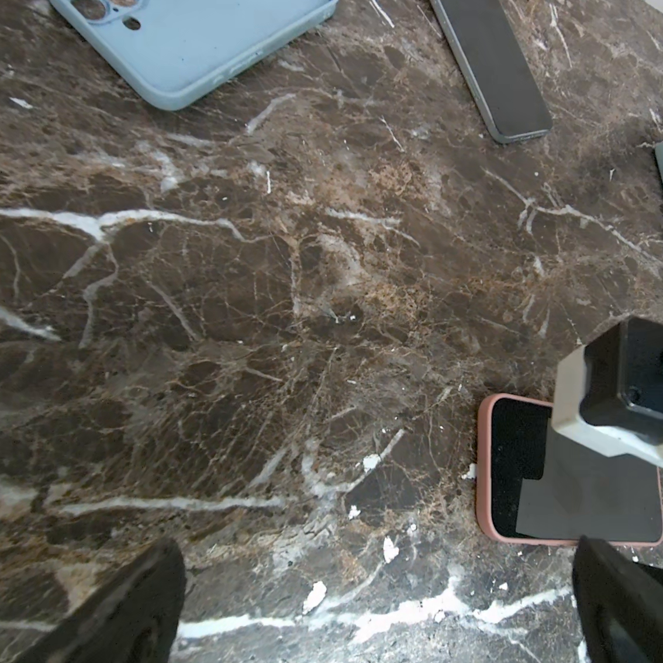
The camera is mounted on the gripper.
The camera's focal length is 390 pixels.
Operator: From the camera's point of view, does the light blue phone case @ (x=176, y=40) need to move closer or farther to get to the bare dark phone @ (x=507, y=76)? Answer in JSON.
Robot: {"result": "farther"}
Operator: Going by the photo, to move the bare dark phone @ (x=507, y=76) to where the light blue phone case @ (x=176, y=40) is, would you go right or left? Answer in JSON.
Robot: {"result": "left"}
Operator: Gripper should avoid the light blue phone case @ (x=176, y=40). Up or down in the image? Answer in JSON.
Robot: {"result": "down"}
